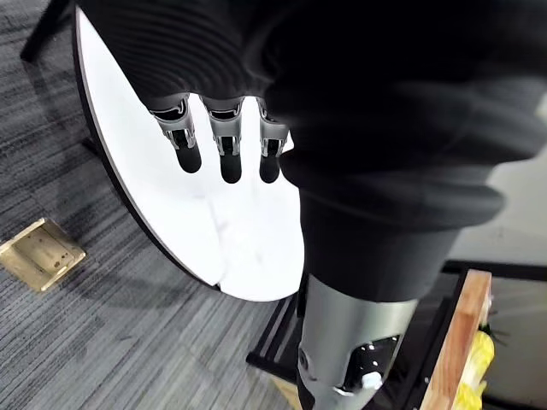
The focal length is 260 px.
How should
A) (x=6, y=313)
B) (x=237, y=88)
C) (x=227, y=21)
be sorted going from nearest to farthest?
(x=227, y=21) → (x=237, y=88) → (x=6, y=313)

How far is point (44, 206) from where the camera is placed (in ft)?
1.884

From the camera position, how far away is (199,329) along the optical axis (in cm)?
84.5

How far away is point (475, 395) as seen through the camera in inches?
27.33

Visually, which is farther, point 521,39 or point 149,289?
point 149,289

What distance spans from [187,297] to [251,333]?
330 millimetres

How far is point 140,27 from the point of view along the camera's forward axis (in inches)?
2.65

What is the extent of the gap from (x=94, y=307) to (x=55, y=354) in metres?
0.117

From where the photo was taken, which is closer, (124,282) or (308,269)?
(308,269)

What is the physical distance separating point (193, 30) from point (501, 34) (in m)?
0.064

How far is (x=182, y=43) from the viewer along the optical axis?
7.0 cm

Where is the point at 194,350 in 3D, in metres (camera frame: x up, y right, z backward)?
(-0.438, -0.276, -0.833)

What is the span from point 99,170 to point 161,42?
0.731 meters

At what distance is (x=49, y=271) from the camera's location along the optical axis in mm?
576

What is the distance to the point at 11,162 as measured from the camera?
1.747 ft

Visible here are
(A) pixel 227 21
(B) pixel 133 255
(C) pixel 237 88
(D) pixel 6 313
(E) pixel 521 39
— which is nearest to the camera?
(E) pixel 521 39

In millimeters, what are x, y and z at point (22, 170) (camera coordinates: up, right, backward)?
(93, -547, -546)

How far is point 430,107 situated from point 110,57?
30.4 centimetres

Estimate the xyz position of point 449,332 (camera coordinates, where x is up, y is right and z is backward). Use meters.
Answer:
(-0.337, 0.482, -0.737)

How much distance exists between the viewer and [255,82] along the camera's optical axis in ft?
0.270

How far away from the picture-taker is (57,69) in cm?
59.1

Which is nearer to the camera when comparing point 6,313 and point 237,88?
point 237,88

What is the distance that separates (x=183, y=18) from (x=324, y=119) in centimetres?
4.6
